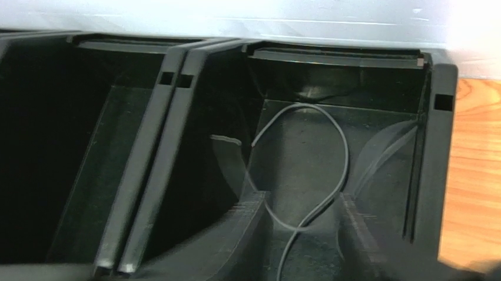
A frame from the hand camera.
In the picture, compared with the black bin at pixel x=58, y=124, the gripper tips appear lower.
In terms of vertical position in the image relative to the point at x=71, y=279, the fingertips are further up.
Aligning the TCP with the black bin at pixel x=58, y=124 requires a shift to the left.
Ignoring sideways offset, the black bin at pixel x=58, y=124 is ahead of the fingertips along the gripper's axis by 8.8 cm.
